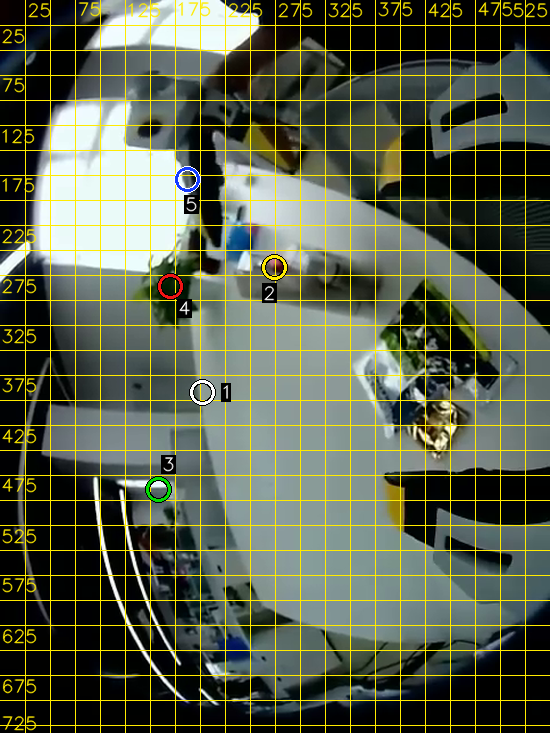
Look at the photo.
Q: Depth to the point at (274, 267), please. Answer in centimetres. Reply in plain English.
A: Close to 27.8 centimetres.
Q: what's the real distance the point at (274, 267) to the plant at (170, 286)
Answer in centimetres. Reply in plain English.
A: My estimate is 80.1 centimetres.
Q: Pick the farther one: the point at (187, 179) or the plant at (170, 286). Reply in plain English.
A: Farther: the plant at (170, 286)
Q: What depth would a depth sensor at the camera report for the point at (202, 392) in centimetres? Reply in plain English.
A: That's 121.5 centimetres.
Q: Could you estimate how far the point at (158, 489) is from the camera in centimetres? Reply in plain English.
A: Approximately 401.4 centimetres.
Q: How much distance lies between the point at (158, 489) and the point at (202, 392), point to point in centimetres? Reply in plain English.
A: That's roughly 461.9 centimetres.
